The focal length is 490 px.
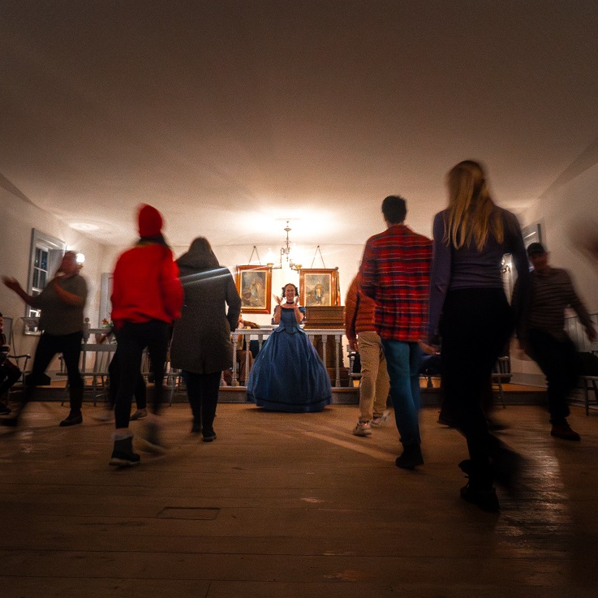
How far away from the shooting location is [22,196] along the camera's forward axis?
25.4 feet

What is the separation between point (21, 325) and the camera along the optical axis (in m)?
7.77

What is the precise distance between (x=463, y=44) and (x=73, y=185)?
18.8ft

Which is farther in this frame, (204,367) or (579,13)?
(579,13)

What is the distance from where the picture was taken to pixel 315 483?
80.9 inches

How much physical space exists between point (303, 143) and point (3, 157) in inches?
151

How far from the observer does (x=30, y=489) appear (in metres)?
1.91

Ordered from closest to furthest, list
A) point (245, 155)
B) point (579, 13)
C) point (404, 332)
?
point (404, 332) < point (579, 13) < point (245, 155)

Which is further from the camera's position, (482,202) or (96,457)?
(96,457)

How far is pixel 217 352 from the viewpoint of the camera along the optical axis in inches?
122

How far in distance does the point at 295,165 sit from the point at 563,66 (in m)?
3.23

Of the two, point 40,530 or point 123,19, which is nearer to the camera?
point 40,530

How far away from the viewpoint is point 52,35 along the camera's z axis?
12.7 feet

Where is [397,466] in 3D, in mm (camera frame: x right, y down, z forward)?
(477, 812, 2380)

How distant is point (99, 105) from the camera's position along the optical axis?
4.95m

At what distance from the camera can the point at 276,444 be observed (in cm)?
304

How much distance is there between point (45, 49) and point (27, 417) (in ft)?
10.3

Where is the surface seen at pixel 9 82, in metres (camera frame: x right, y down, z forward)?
(-2.68, -2.00, 4.48)

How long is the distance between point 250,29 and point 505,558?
3905 millimetres

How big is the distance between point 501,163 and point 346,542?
620 cm

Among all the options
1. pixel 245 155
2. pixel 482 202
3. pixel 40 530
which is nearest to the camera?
pixel 40 530

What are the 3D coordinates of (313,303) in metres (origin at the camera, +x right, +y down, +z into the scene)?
(0.33, 0.11, 10.98)

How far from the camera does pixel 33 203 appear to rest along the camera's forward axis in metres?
8.10
